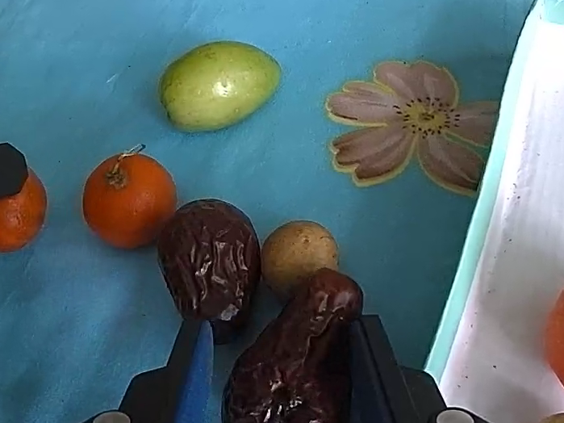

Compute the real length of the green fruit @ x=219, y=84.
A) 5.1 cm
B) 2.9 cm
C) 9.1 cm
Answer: A
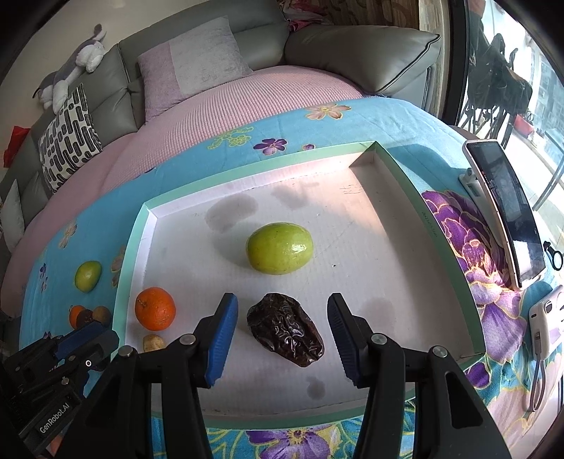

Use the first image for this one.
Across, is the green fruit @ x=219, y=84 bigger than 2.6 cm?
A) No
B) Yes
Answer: B
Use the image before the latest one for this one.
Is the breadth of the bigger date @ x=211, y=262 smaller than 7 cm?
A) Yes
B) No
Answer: A
